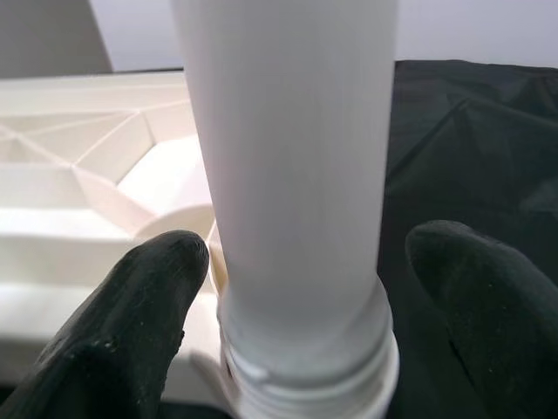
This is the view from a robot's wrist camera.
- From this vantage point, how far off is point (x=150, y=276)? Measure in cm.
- About 6.6 cm.
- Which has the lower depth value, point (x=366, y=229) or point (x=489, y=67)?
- It's point (x=366, y=229).
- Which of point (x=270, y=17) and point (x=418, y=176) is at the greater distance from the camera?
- Point (x=418, y=176), I'd say.
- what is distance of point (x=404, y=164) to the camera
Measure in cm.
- Estimated at 27.8 cm.
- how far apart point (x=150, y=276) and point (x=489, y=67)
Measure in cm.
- About 50.1 cm, straight-line.
